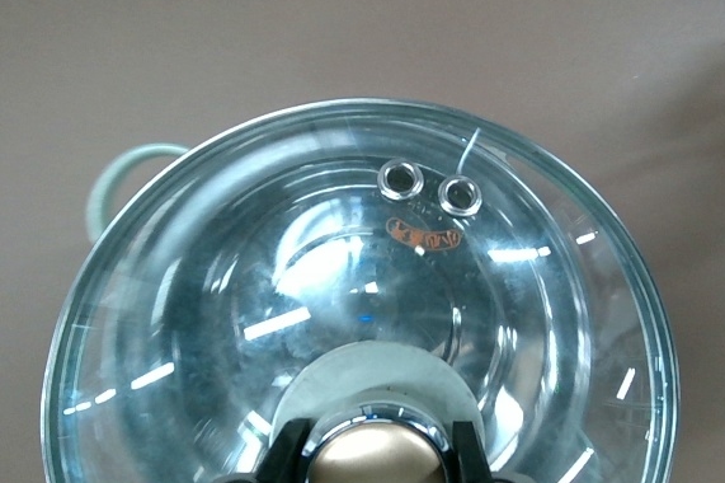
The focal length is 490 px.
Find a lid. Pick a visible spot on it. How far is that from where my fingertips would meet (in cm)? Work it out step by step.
Where the fingertips would meet: pixel (379, 447), depth ≈ 16.4 cm
Lid: pixel (334, 224), depth ≈ 20.0 cm
Ahead = object depth − fingertip depth = 20.0 − 16.4 = 3.6 cm
Right of the fingertips ≈ -2.0 cm
Down from the fingertips ≈ -7.7 cm
Distance = √(ahead² + right² + down²) = √(3.6² + (-2.0)² + (-7.7)²) = 8.7 cm
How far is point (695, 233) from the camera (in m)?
0.404
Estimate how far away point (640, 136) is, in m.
0.395
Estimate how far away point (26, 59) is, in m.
0.348
